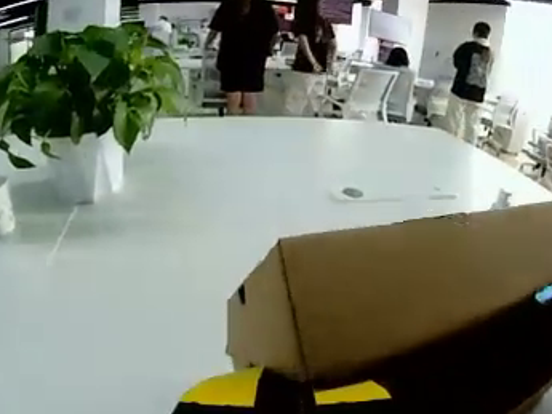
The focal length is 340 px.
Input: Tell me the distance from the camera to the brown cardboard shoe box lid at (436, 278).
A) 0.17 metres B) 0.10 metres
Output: B
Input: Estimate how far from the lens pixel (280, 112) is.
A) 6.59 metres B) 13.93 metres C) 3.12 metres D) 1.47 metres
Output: C
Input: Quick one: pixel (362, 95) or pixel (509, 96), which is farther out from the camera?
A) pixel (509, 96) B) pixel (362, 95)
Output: A
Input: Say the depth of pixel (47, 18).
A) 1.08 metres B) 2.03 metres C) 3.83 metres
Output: C
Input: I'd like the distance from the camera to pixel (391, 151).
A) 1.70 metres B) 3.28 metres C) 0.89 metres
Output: C
